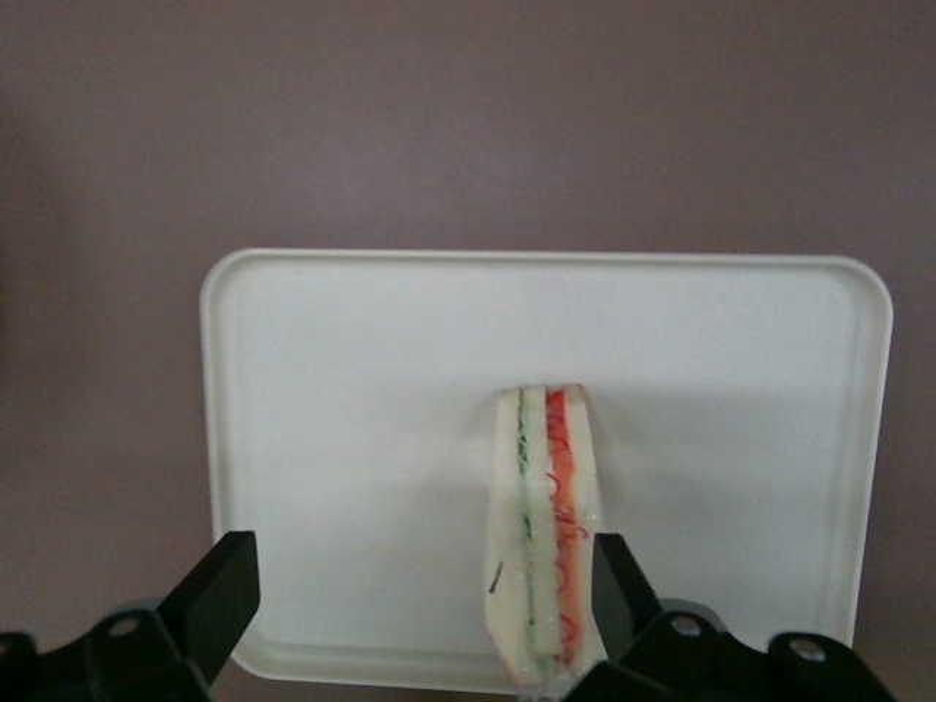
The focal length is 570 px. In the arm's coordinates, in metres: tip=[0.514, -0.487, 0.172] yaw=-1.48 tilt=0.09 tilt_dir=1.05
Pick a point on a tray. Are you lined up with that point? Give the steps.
Tray: at (364, 439)
Where the gripper would land: (469, 415)
Gap right in the image ≈ -0.063 m
Gap up in the image ≈ -0.014 m
Image right, in the arm's axes = (cos(yaw), sin(yaw)) = (cos(-1.48), sin(-1.48)) = (0.091, -0.996)
Image up, in the arm's axes = (-sin(yaw), cos(yaw)) = (0.996, 0.091)
Move = gap right × image right + gap up × image up = -0.063 × (0.091, -0.996) + (-0.014) × (0.996, 0.091) = (-0.020, 0.061) m
Target = tip + move = (0.514, -0.487) + (-0.020, 0.061) = (0.494, -0.426) m
Distance to move = √((-0.020)² + 0.061²) = 0.064 m
Lined up (within 0.02 m)? 0.064 ≥ 0.02, so no
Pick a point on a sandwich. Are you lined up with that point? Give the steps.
Sandwich: at (546, 534)
Where the gripper would land: (469, 415)
Gap right in the image ≈ 0.039 m
Gap up in the image ≈ -0.042 m
Image right, in the arm's axes = (cos(yaw), sin(yaw)) = (cos(-1.48), sin(-1.48)) = (0.091, -0.996)
Image up, in the arm's axes = (-sin(yaw), cos(yaw)) = (0.996, 0.091)
Move = gap right × image right + gap up × image up = 0.039 × (0.091, -0.996) + (-0.042) × (0.996, 0.091) = (-0.038, -0.043) m
Target = tip + move = (0.514, -0.487) + (-0.038, -0.043) = (0.476, -0.530) m
Distance to move = √((-0.038)² + (-0.043)²) = 0.057 m
Lined up (within 0.02 m)? 0.057 ≥ 0.02, so no
